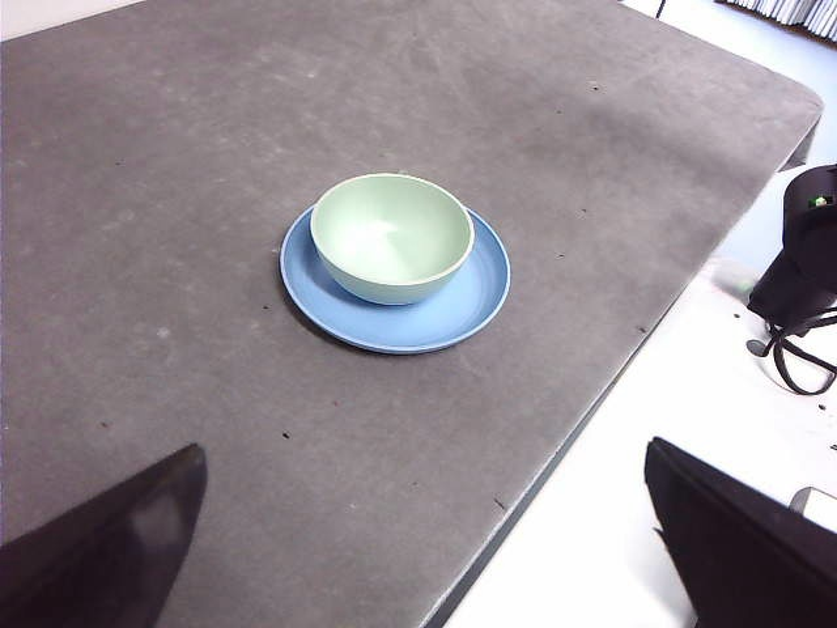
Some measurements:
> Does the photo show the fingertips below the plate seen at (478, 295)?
yes
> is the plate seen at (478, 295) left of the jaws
no
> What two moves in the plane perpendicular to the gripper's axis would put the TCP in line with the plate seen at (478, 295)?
right: 4.3 cm, then down: 9.7 cm
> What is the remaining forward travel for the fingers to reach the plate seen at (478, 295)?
about 39.4 cm
